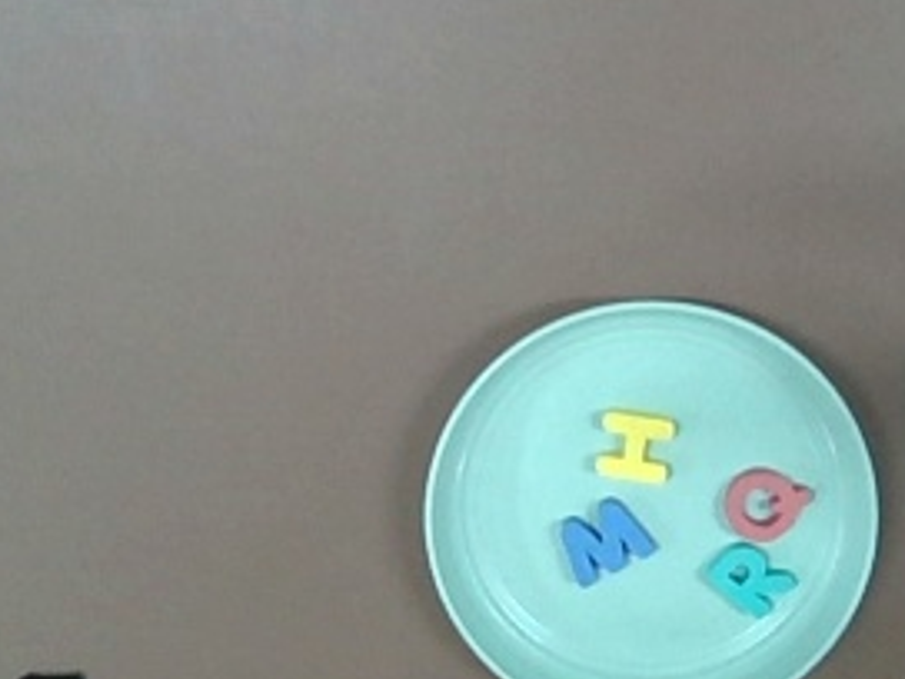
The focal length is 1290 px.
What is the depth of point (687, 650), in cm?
59.7
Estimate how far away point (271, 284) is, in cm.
57.8
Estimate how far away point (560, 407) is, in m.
0.581
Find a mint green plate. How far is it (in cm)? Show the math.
Location: (657, 647)
Edge pixels: (427, 517), (876, 517)
Apparent size = 876 − 427 = 449 px
Physical size ≈ 19.8 cm
Distance from the camera = focal length × physical size / apparent size = 1290 × 19.8 / 449 = 56.9 cm
